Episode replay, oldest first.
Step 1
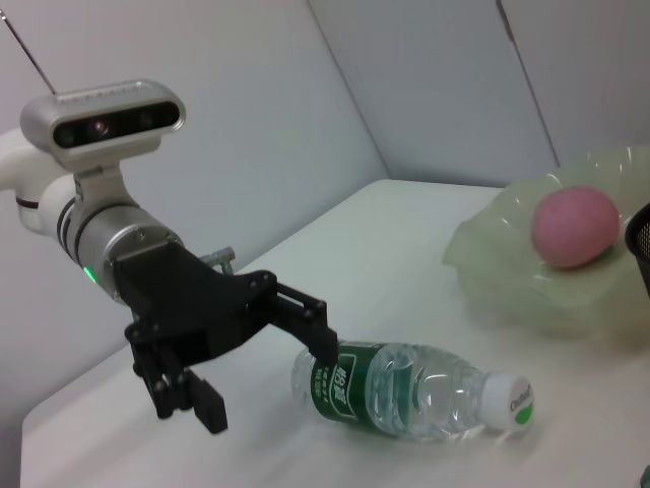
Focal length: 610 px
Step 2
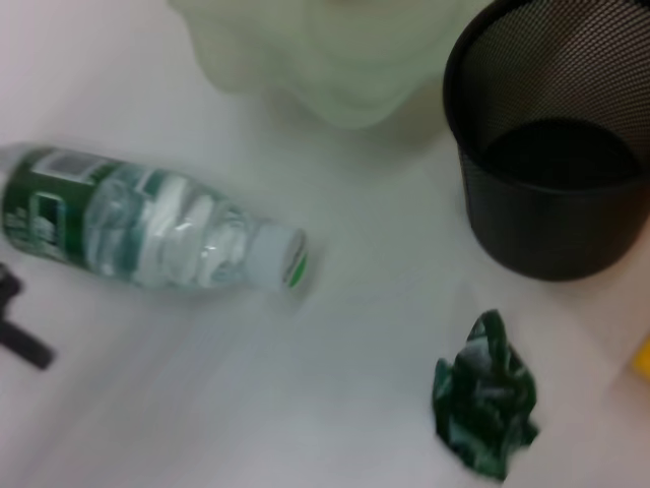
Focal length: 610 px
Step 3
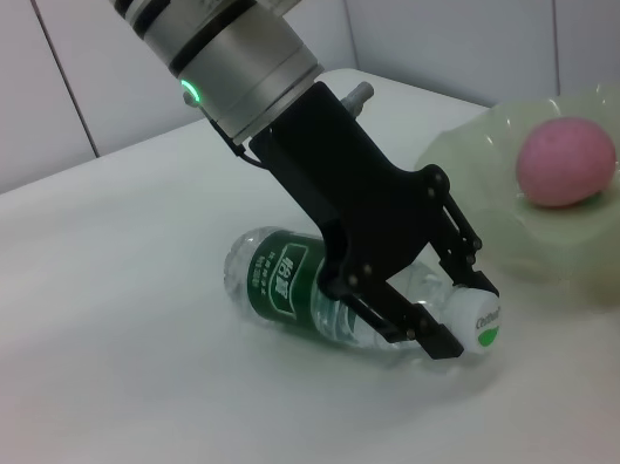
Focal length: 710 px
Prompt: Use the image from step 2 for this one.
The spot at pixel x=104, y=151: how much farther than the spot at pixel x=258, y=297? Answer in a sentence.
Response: The depth offset of the spot at pixel x=104, y=151 relative to the spot at pixel x=258, y=297 is 2.3 in.

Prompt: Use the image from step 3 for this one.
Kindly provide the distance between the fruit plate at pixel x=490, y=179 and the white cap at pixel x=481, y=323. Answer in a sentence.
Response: A straight line from the fruit plate at pixel x=490, y=179 to the white cap at pixel x=481, y=323 would be 7.9 in long.

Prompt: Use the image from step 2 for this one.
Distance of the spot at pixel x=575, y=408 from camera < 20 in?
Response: yes

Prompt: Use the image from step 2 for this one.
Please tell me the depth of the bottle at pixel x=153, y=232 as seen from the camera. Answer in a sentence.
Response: The range from the camera to the bottle at pixel x=153, y=232 is 11.0 in.

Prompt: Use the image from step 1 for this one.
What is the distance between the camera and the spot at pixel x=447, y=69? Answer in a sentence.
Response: The spot at pixel x=447, y=69 appears at a camera distance of 26.4 in.

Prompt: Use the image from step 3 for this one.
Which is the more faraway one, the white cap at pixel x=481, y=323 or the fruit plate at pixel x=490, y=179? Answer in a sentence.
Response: Comparing the white cap at pixel x=481, y=323 with the fruit plate at pixel x=490, y=179, the object at greater depth is the fruit plate.

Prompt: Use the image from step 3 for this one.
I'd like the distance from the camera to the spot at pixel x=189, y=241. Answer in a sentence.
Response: Measured from the camera, the spot at pixel x=189, y=241 is 24.1 in away.

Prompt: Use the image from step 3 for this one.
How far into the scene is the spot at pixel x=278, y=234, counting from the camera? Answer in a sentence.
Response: Measured from the camera, the spot at pixel x=278, y=234 is 17.5 in away.

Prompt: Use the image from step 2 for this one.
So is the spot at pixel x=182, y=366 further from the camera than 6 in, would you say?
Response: yes

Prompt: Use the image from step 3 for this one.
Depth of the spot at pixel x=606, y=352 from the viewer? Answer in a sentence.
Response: In camera coordinates, the spot at pixel x=606, y=352 has a depth of 15.1 in.

